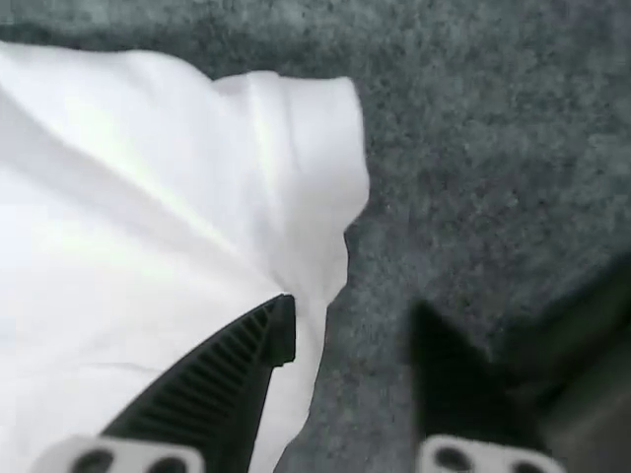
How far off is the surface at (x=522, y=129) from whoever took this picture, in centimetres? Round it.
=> It's roughly 14 centimetres from the lens.
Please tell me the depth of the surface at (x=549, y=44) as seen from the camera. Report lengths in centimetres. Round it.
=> Around 13 centimetres.
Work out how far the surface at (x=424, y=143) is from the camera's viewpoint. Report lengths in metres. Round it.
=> Its depth is about 0.14 metres.
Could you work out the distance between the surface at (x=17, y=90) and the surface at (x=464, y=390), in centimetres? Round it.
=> Straight line: 14 centimetres.
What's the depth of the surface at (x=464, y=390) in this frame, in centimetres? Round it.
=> Its depth is about 9 centimetres.
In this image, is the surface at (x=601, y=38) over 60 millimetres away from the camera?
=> Yes
